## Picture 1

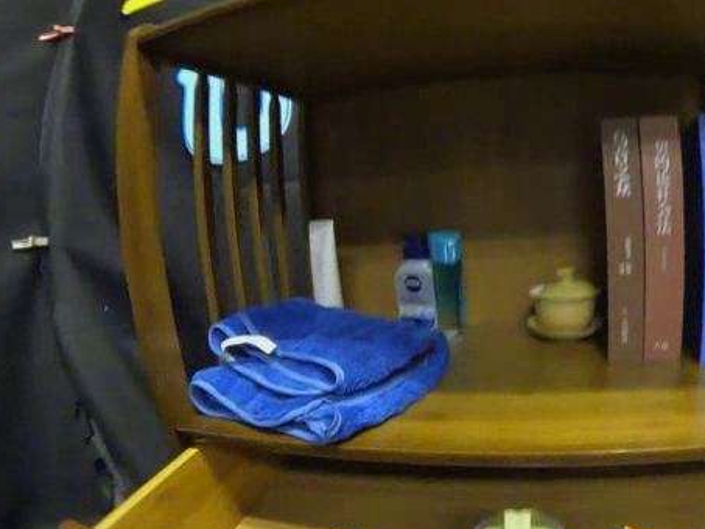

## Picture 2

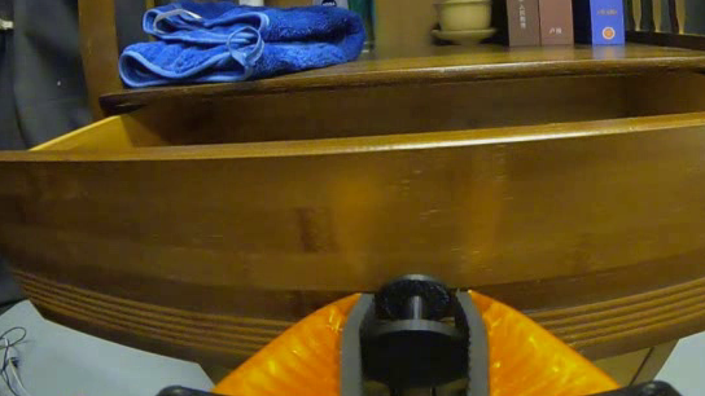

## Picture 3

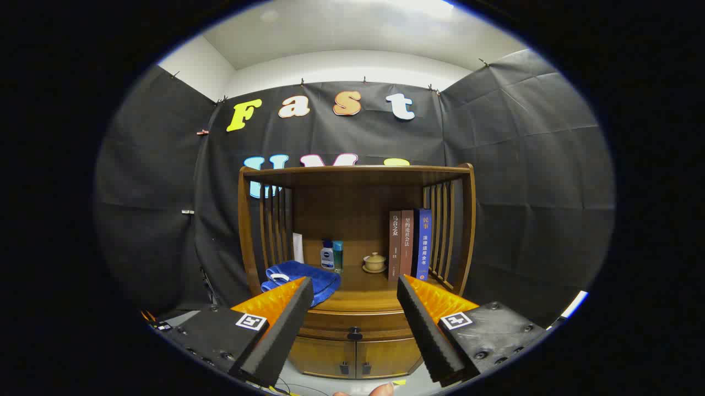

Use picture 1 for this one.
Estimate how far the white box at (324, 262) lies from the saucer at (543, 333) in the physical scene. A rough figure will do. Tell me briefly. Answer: The distance is about 27 centimeters.
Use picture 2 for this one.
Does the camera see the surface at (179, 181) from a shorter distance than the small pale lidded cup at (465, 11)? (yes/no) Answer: yes
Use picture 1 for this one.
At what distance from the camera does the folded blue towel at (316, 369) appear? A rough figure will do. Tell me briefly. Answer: Looks like 39 centimeters.
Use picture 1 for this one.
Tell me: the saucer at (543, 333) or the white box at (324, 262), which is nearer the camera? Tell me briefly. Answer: The saucer, it seems.
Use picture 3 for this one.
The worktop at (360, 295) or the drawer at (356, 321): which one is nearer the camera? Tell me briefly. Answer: The drawer is closest.
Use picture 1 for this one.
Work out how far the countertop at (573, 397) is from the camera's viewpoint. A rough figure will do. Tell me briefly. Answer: Around 36 centimeters.
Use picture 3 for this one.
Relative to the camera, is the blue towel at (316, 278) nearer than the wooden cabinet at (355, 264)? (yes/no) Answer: yes
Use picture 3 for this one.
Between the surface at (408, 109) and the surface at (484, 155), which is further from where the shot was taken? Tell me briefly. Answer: That's the surface at (408, 109).
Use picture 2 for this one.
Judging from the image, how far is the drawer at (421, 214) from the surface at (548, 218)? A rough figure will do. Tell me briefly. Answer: The distance is about 4 centimeters.
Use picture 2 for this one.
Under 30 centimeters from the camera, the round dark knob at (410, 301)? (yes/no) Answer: yes
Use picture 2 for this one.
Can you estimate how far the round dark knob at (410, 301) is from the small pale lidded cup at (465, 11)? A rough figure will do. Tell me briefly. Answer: Roughly 43 centimeters in a straight line.
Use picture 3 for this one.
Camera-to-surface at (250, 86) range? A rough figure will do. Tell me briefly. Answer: 106 centimeters from the camera.
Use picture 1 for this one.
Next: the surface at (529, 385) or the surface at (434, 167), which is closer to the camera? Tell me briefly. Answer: The surface at (529, 385), by the look of it.
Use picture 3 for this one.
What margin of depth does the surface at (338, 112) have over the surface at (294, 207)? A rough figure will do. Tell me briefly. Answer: Depth difference is 37 centimeters.
